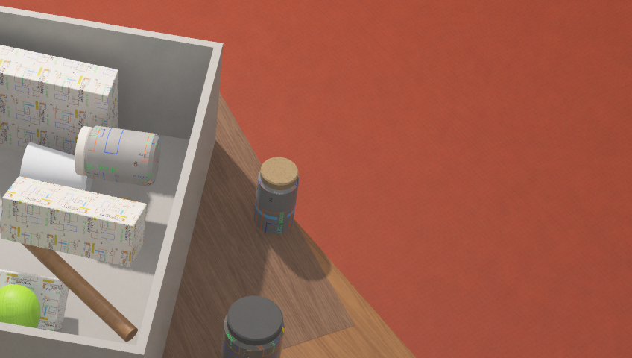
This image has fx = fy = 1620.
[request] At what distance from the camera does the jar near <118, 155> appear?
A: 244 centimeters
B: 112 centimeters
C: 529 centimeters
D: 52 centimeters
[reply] A
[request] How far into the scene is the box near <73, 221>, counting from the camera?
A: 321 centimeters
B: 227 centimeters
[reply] B
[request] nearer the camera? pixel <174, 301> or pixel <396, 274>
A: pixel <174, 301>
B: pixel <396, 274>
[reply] A
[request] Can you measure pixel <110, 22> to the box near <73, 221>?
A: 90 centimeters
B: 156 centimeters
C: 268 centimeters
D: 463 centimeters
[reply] B
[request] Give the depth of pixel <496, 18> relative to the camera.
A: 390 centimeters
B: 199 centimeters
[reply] A
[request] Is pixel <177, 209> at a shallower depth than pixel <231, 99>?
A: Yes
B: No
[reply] A
